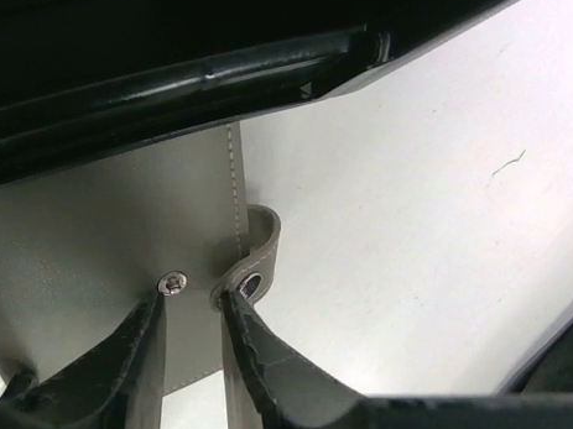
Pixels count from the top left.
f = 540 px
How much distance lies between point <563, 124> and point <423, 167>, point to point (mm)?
approximately 75mm
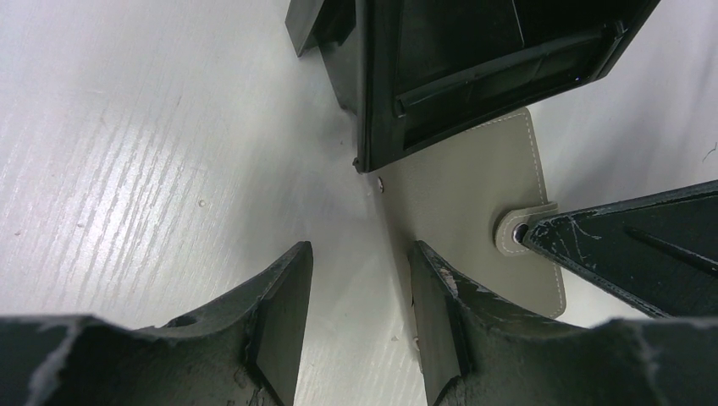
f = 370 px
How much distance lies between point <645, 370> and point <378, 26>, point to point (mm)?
approximately 77mm
